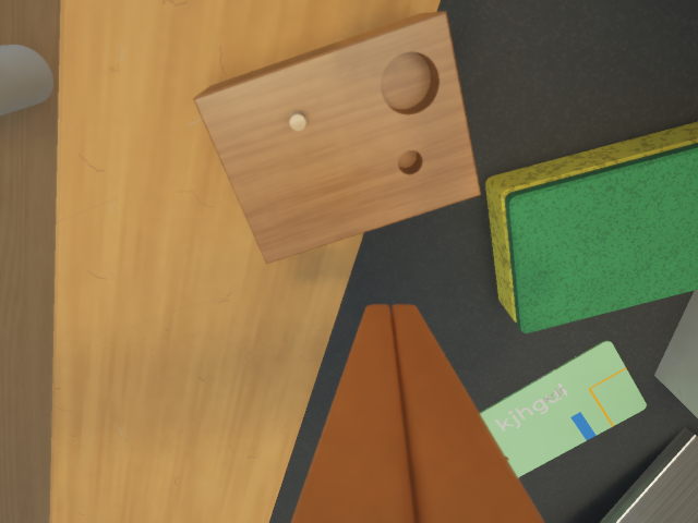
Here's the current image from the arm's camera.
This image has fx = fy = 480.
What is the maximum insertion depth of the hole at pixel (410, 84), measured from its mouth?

1 cm.

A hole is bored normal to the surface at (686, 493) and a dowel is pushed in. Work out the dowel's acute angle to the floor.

79°.

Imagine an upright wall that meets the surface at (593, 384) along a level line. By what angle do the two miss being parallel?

90°.

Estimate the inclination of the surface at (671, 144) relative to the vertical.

1°.

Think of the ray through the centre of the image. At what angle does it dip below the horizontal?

63°.

